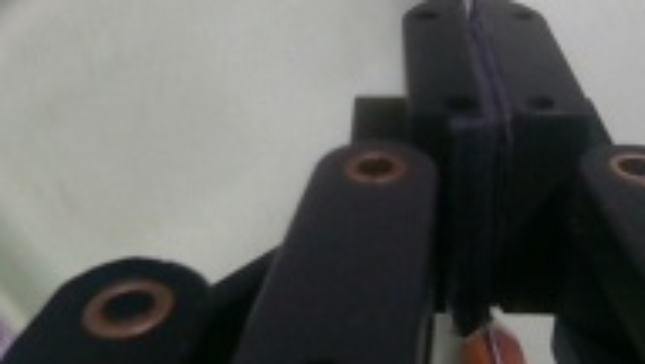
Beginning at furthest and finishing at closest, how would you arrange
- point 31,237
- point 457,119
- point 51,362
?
point 31,237
point 457,119
point 51,362

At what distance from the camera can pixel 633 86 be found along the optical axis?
0.500 ft

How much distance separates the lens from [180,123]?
14.0 centimetres

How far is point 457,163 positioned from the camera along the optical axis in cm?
8.3

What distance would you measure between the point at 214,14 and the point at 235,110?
1.9 cm

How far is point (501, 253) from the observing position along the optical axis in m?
0.087

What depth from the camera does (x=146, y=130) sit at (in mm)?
139

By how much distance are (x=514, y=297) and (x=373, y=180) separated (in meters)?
0.026

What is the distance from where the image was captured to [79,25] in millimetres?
139

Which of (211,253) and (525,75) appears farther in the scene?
(211,253)

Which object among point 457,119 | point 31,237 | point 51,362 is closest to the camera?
point 51,362

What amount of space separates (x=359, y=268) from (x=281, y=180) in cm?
7.7

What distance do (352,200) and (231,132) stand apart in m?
0.070

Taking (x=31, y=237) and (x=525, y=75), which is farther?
(x=31, y=237)

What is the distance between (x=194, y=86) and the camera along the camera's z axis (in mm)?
141

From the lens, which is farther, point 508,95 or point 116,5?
point 116,5

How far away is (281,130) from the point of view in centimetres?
14.2

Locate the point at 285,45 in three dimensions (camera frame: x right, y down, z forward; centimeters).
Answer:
(-0.7, -2.7, 14.4)

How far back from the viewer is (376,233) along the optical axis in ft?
0.228

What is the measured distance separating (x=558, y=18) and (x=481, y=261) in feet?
0.281

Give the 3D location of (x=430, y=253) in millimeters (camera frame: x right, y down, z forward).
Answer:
(10, 7, 68)

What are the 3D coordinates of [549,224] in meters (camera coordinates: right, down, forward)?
(0.027, 0.005, 0.085)
